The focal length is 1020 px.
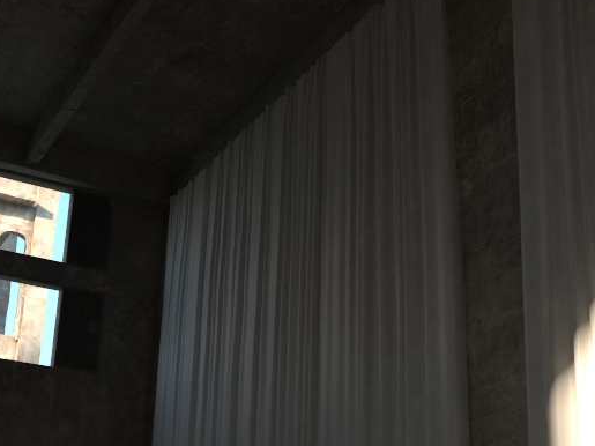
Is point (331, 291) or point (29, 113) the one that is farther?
point (29, 113)

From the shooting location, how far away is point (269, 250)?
44.5 ft

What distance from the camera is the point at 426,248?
401 inches

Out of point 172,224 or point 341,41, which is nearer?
point 341,41

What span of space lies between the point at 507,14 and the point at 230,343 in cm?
608

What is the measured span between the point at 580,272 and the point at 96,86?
9.50m

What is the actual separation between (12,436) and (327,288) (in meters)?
6.44

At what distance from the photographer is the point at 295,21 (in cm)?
1394

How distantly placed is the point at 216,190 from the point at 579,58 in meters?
7.85

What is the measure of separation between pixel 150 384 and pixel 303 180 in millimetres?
5598

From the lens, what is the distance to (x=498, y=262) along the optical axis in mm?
9410

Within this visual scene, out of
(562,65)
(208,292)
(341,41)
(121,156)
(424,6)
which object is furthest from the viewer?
(121,156)

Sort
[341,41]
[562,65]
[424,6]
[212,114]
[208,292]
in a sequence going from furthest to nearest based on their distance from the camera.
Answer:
[212,114]
[208,292]
[341,41]
[424,6]
[562,65]

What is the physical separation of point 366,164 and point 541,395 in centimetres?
421

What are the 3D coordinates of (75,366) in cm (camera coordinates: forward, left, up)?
(1638, 357, -233)

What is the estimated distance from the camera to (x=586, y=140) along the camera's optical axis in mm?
8495

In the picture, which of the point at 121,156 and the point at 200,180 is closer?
the point at 200,180

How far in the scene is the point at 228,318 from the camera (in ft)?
46.8

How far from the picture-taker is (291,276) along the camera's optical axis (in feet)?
41.7

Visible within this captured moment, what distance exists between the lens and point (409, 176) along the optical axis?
10807 mm

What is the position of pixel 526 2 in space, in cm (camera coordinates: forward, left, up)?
(973, -217, 207)

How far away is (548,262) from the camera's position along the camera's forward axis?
8500 mm

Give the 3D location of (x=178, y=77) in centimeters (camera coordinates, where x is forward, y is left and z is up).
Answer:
(1533, 175, 213)
